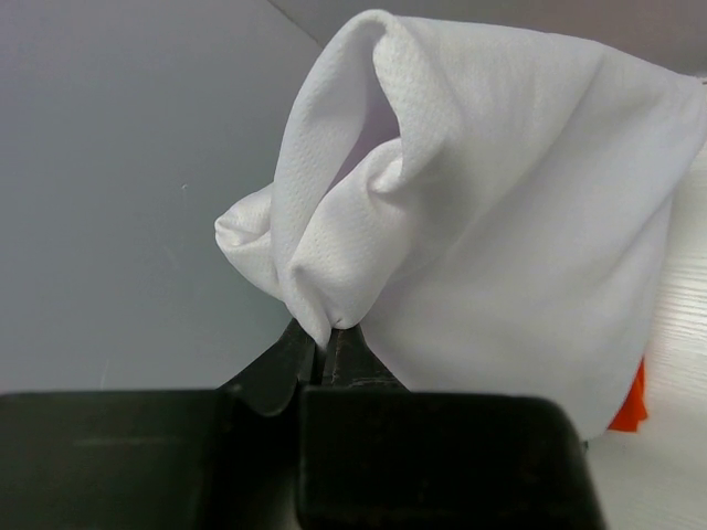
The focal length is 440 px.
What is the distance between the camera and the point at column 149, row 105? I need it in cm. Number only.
28.8
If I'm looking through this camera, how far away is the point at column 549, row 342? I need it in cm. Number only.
19.3
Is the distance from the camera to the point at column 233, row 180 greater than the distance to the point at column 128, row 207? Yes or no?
Yes.
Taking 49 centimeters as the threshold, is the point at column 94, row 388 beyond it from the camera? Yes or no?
No.
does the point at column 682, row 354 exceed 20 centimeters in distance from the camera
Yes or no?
Yes.
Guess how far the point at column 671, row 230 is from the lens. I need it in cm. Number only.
30.5
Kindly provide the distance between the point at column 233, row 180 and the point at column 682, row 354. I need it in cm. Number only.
34.6
